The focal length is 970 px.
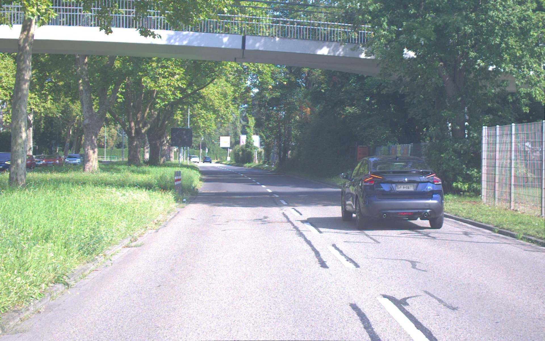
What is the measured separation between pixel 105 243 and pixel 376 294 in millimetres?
4405

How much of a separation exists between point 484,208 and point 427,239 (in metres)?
6.97

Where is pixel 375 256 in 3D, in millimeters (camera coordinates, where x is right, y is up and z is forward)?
(1642, -1377, 15154)

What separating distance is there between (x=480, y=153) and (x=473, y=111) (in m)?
1.72

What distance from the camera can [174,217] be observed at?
23.1 m

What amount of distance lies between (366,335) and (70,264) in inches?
190

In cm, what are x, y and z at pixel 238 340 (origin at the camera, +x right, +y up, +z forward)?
(-27, -145, 820)

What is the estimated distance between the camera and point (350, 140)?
55.5 metres

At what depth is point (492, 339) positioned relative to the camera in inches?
326

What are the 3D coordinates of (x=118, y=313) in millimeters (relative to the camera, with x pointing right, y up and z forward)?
(-1493, -1428, 9542)

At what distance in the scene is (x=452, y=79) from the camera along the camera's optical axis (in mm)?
29355

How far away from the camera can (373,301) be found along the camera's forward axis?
34.0 feet

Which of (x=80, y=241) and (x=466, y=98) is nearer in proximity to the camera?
(x=80, y=241)

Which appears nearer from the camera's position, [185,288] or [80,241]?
[185,288]

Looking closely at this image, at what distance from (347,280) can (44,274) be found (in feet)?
12.4

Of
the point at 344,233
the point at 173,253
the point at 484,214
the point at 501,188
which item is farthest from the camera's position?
the point at 501,188

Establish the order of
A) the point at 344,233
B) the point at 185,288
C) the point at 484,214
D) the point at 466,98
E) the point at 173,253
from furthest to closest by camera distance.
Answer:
the point at 466,98, the point at 484,214, the point at 344,233, the point at 173,253, the point at 185,288

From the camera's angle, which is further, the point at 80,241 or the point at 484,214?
the point at 484,214

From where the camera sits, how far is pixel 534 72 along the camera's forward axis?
26.7 m

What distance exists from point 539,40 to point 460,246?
1082 centimetres

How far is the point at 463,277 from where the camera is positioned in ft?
40.8

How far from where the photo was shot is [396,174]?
19.2m

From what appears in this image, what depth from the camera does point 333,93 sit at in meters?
53.1
